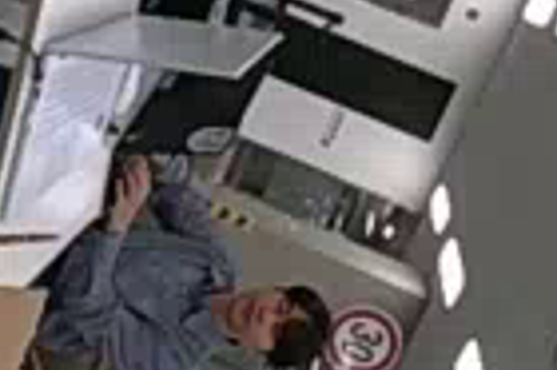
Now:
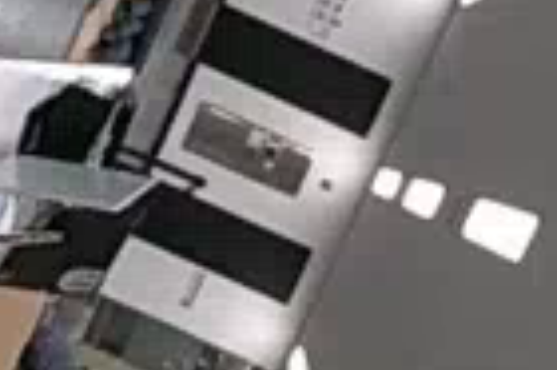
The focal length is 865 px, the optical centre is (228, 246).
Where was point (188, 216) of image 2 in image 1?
[327, 54]
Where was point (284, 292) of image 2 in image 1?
[426, 129]
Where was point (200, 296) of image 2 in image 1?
[340, 135]
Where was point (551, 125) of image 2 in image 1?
out of view
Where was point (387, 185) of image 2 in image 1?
[540, 11]
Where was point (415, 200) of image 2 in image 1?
out of view
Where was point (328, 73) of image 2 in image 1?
out of view
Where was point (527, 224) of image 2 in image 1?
out of view
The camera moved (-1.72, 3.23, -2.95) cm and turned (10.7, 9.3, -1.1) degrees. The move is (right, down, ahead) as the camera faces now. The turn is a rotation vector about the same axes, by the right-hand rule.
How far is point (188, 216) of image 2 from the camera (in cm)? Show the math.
Same point in image 1: (327, 54)
Lens distortion: small
Without the rotation = (327, 54) rotated by (-10.7, -9.3, 1.1) degrees = (187, 220)
Shift in y = 220 - 216 = 4 px, too small to triangulate
Estimated depth ~ 987.9 cm
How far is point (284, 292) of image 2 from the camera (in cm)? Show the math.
Same point in image 1: (426, 129)
Lens distortion: small
Without the rotation = (426, 129) rotated by (-10.7, -9.3, 1.1) degrees = (282, 295)
Shift in y = 295 - 292 = 3 px, too small to triangulate
Estimated depth ~ 993.1 cm
